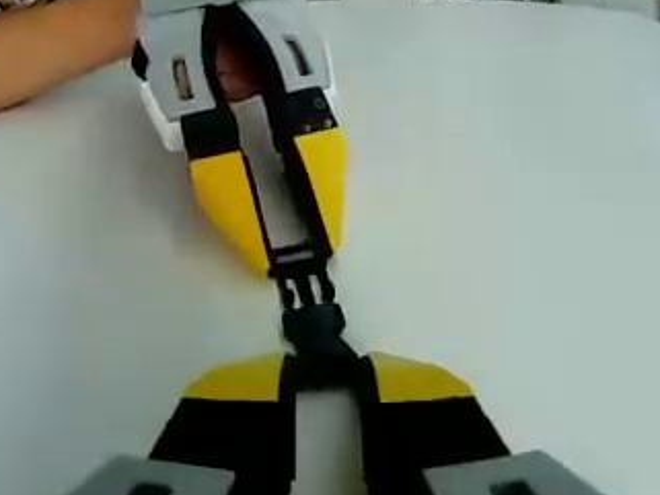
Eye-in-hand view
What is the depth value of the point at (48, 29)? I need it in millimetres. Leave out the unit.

261

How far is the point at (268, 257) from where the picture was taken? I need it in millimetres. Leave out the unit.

172

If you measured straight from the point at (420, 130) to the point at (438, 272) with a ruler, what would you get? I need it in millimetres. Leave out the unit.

124

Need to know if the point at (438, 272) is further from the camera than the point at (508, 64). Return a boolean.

False

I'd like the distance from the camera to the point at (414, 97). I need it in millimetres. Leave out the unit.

306

